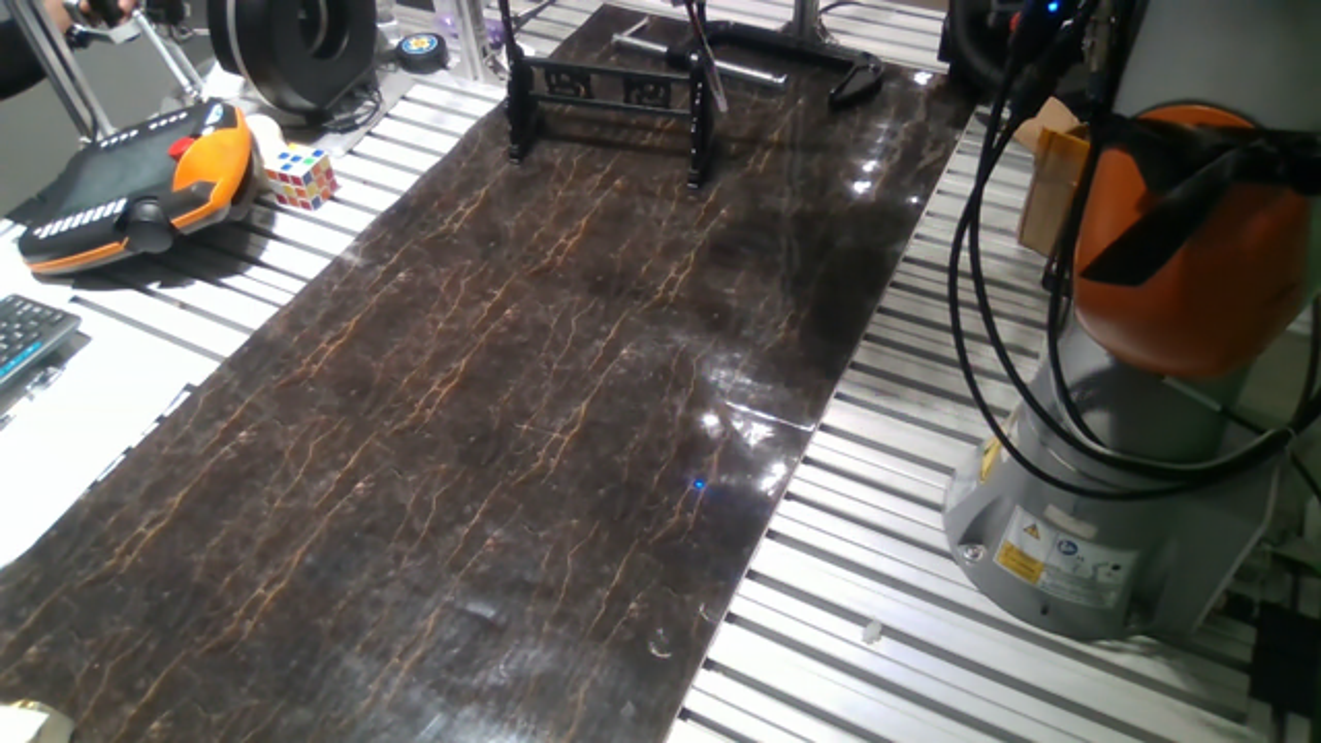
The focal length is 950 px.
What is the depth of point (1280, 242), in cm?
46.0
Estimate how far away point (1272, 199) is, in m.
0.453
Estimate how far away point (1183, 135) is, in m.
0.467
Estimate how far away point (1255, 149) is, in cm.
45.0
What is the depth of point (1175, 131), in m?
0.469
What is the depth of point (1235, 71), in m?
0.446
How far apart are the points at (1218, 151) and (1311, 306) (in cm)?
9.8
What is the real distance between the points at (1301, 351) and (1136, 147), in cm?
14.2
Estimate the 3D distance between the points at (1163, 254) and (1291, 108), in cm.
8.5
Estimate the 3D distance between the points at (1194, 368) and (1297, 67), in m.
0.154
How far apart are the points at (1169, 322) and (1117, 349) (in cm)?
3.3
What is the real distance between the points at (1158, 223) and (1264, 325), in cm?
7.4
